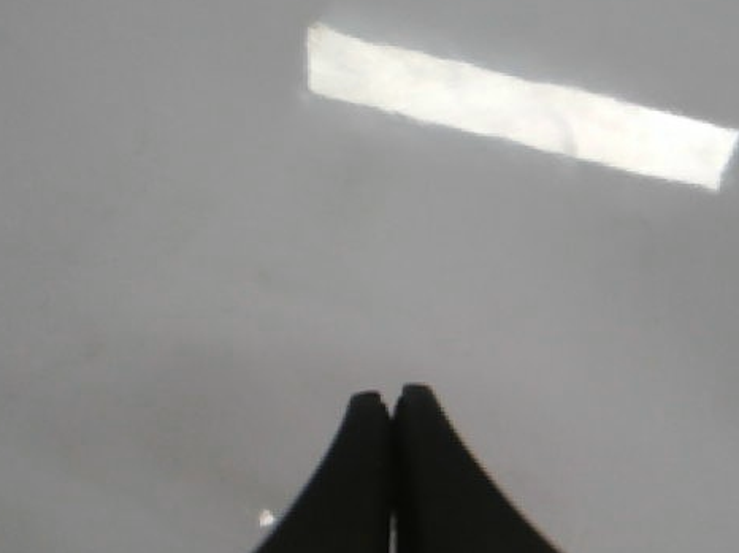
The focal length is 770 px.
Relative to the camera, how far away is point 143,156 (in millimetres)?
207

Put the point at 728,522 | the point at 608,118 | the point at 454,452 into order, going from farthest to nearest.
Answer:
the point at 608,118 > the point at 728,522 > the point at 454,452

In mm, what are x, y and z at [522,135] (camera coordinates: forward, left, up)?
(208, -42, 38)

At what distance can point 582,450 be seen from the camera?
0.624ft

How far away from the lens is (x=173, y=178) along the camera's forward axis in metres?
0.205

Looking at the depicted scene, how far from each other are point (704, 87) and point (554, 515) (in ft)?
0.399

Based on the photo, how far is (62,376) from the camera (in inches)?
7.63

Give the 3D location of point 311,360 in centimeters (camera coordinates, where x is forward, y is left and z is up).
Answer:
(19.4, 1.4, -2.1)

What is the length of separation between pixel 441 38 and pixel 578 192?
0.190ft

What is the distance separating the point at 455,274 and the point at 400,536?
0.108 meters

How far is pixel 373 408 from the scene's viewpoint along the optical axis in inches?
4.22

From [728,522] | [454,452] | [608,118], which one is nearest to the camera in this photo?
[454,452]

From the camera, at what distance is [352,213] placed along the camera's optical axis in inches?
7.99

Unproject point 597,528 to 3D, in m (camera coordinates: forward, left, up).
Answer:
(0.187, -0.054, -0.060)

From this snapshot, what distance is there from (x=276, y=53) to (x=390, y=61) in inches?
1.25

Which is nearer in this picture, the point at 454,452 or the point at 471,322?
the point at 454,452

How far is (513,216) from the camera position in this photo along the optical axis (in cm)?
20.3

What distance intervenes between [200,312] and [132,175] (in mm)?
42

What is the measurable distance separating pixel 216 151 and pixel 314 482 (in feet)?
0.443

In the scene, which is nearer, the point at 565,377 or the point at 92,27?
the point at 565,377

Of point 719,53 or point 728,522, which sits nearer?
point 728,522

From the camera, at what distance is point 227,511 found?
0.188m

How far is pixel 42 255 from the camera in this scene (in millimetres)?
200
